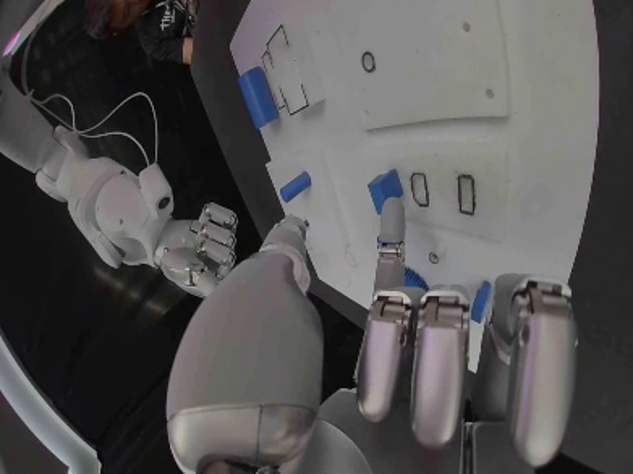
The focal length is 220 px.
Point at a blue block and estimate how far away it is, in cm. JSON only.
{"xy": [258, 96], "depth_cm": 22.3}
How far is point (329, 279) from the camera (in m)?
0.386
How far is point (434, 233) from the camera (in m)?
0.174
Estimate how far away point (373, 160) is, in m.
0.176
